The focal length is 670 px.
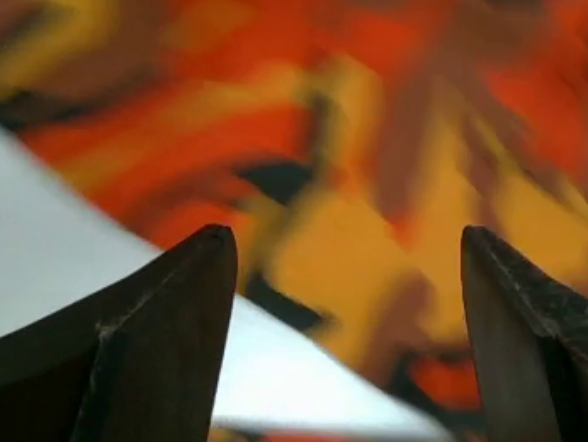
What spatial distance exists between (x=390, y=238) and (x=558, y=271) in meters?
0.10

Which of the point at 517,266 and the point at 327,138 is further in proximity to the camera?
the point at 327,138

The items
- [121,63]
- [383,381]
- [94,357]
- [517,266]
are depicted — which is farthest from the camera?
[383,381]

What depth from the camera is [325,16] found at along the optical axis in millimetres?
284

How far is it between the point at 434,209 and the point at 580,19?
4.73 inches

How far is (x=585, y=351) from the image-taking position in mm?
75

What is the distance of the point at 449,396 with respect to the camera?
0.33 metres

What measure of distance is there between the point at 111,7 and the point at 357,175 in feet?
0.42

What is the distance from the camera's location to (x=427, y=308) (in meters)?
0.32

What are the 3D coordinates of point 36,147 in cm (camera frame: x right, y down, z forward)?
(-10.8, -3.2, 29.2)

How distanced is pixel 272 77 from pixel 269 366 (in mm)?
136

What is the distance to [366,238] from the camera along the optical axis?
0.31 metres

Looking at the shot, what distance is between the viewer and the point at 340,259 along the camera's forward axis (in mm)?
310

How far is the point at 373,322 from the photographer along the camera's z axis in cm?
32.0

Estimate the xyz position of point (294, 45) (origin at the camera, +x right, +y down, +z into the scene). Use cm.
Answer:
(0.1, -7.6, 28.4)

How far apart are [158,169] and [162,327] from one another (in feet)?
0.64

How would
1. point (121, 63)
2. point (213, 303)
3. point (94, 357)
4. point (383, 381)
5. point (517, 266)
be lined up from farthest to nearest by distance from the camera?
point (383, 381), point (121, 63), point (213, 303), point (517, 266), point (94, 357)

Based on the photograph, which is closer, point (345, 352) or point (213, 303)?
point (213, 303)

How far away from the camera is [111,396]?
8.5 cm

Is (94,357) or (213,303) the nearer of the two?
(94,357)

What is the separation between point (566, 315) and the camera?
0.290 ft

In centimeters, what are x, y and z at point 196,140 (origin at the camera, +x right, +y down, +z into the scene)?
(-4.1, -3.5, 28.6)

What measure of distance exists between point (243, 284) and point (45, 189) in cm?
9.5
